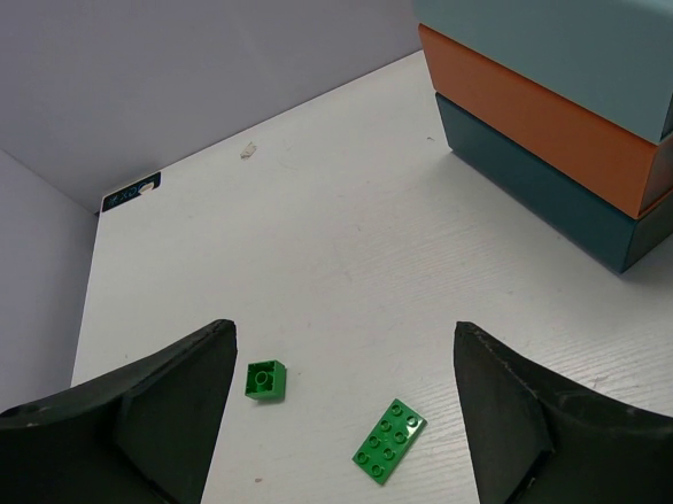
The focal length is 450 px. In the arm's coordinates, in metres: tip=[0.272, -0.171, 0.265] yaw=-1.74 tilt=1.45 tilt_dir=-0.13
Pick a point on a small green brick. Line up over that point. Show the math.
Small green brick: at (399, 427)
Going straight down, the gripper lands at: (452, 464)
Gap right in the image ≈ -0.041 m
Gap up in the image ≈ 0.031 m
Image right, in the arm's axes = (cos(yaw), sin(yaw)) = (cos(-1.74), sin(-1.74)) = (-0.168, -0.986)
Image up, in the arm's axes = (-sin(yaw), cos(yaw)) = (0.986, -0.168)
Move = gap right × image right + gap up × image up = -0.041 × (-0.168, -0.986) + 0.031 × (0.986, -0.168) = (0.037, 0.035) m
New position = tip + move = (0.272, -0.171) + (0.037, 0.035) = (0.309, -0.136) m
Distance to move = √(0.037² + 0.035²) = 0.051 m
Lined up to begin with (within 0.02 m)? 0.051 ≥ 0.02, so no
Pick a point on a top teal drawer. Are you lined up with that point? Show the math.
Top teal drawer: at (641, 62)
Going straight down, the gripper lands at: (452, 464)
Gap right in the image ≈ 0.138 m
Gap up in the image ≈ 0.145 m
Image right, in the arm's axes = (cos(yaw), sin(yaw)) = (cos(-1.74), sin(-1.74)) = (-0.168, -0.986)
Image up, in the arm's axes = (-sin(yaw), cos(yaw)) = (0.986, -0.168)
Move = gap right × image right + gap up × image up = 0.138 × (-0.168, -0.986) + 0.145 × (0.986, -0.168) = (0.120, -0.160) m
New position = tip + move = (0.272, -0.171) + (0.120, -0.160) = (0.392, -0.331) m
Distance to move = √(0.120² + (-0.160)²) = 0.200 m
Lined up (within 0.02 m)? 0.200 ≥ 0.02, so no
